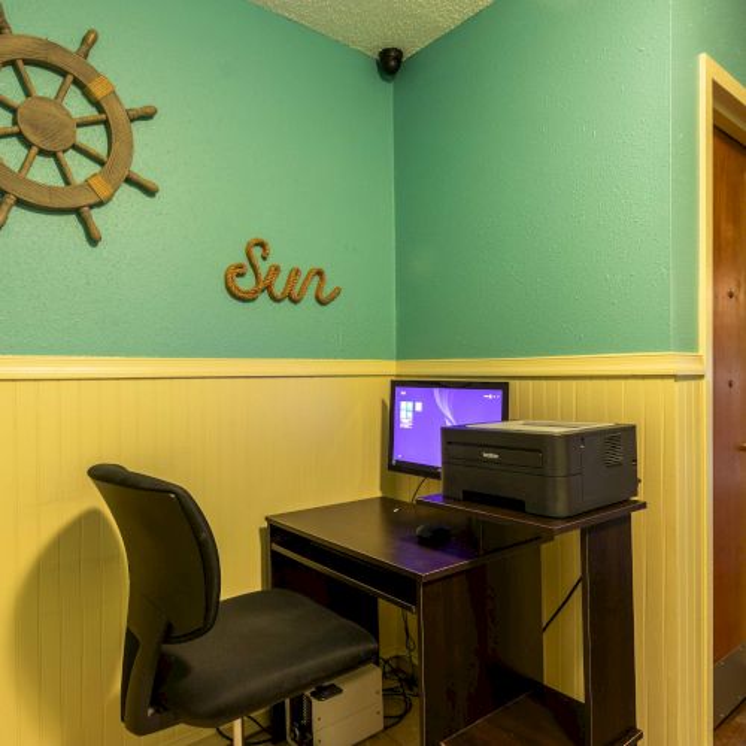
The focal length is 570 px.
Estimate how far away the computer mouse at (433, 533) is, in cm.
168.3
